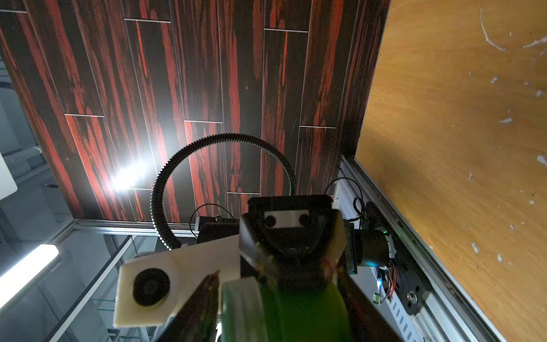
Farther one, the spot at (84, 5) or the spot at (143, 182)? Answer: spot at (143, 182)
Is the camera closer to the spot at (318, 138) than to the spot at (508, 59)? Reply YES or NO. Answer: NO
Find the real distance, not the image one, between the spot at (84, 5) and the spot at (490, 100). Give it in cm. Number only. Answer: 80
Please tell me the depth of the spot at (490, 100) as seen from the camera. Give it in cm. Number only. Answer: 23
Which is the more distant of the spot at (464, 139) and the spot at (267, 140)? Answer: spot at (267, 140)
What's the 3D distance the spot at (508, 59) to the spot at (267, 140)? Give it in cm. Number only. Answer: 51
